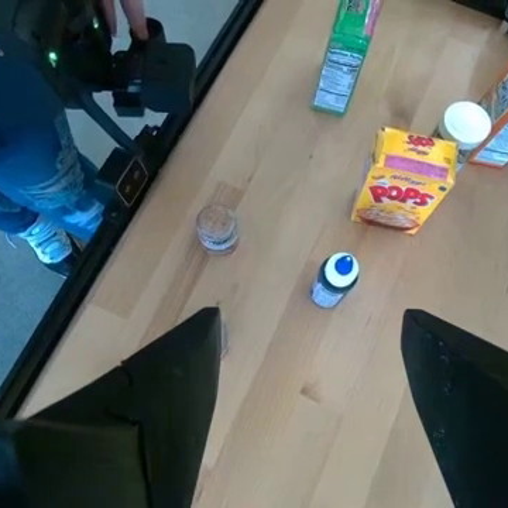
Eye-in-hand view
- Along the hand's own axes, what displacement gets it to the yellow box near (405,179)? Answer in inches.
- It's 4.2 inches to the right, 1.1 inches down and 12.0 inches forward in the gripper's frame.
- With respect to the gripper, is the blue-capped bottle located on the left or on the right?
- It's right for the blue-capped bottle.
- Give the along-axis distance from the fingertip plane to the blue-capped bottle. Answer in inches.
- 10.2 inches along the approach axis.
